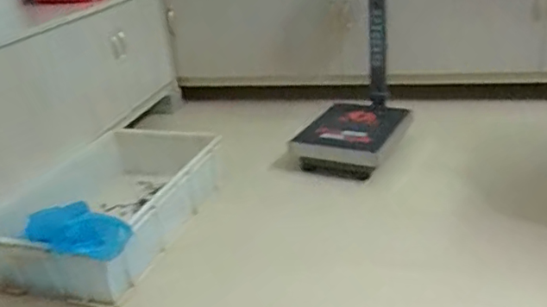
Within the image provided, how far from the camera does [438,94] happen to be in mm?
2122

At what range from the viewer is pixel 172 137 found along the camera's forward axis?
1883 mm

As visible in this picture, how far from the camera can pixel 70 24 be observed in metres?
1.83

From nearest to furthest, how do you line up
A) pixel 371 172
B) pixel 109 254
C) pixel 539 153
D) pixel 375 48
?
pixel 109 254 → pixel 539 153 → pixel 371 172 → pixel 375 48

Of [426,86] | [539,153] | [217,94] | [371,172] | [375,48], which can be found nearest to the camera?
[539,153]

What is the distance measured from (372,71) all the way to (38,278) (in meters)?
1.37

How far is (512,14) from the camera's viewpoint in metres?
2.11

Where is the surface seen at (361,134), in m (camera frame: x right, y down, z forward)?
(0.299, -0.063, 1.849)

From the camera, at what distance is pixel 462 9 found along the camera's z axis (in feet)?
7.10

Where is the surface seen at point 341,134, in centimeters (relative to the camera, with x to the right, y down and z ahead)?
(23.2, -6.6, 185.2)

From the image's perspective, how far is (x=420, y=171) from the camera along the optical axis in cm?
166.0

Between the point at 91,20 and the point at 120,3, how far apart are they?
0.15 metres

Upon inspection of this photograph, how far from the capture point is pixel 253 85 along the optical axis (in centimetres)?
242.9

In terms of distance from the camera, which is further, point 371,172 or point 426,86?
point 426,86

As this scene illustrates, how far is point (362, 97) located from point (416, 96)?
0.21 m

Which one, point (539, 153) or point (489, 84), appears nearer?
point (539, 153)

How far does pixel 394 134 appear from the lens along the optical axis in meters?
1.85

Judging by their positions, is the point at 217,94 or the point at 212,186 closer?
the point at 212,186

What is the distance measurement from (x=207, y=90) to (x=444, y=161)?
1194 millimetres

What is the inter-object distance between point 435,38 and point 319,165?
33.75 inches

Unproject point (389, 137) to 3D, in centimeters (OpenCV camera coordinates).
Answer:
(39.5, -5.4, 184.2)

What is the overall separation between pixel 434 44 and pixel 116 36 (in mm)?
1270

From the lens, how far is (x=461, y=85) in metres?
2.16
